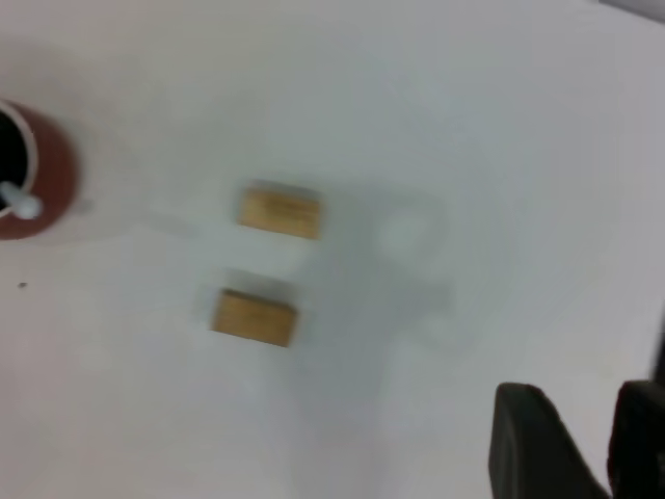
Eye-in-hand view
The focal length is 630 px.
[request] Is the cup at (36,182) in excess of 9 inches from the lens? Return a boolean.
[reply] True
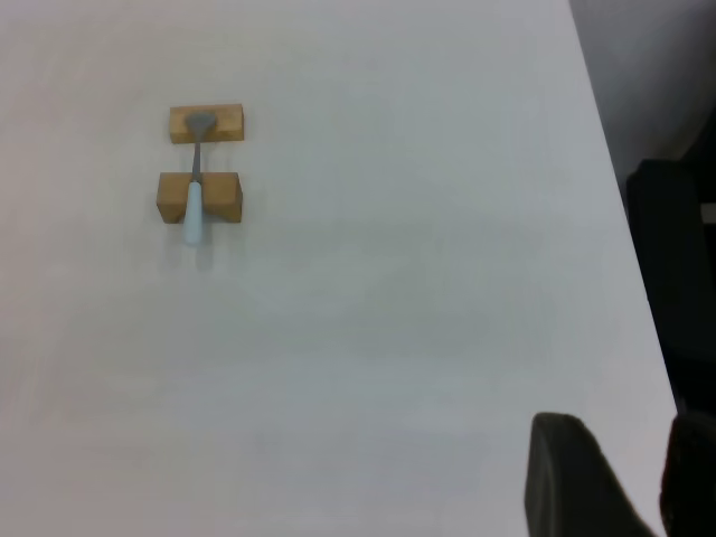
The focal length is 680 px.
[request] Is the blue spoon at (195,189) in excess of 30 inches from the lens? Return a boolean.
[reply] False
